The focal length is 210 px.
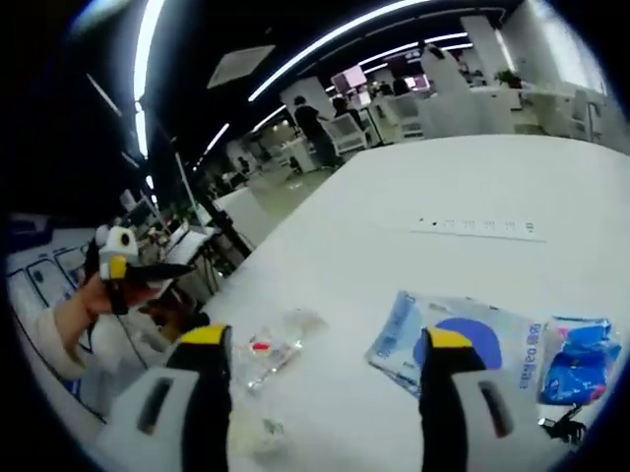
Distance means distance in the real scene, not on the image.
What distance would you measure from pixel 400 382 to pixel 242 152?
6102 millimetres

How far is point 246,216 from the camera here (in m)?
1.936

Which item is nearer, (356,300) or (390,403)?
(390,403)

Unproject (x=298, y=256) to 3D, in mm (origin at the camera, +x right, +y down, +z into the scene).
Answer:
(-61, 39, 502)

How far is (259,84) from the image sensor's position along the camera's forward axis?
3686 mm

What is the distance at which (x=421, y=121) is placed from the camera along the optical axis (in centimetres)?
95.1

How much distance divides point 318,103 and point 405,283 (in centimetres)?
605.4

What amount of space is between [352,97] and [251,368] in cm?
371.4

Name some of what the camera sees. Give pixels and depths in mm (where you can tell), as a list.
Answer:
- thin white strip [477,225]: 300 mm
- bottle [271,351]: 253 mm
- pouch [485,332]: 164 mm
- person [313,123]: 3060 mm
- small crumpled clear wrapper [256,434]

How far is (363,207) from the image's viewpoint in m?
0.537

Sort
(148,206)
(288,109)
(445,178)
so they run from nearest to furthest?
(445,178), (148,206), (288,109)

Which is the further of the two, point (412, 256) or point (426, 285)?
point (412, 256)

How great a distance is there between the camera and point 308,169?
423.1cm

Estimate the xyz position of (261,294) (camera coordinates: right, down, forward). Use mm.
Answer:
(-144, 126, 450)

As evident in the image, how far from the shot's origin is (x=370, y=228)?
1.483 ft

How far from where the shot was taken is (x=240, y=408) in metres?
0.229

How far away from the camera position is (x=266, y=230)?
210.2 cm

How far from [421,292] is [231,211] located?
74.47 inches
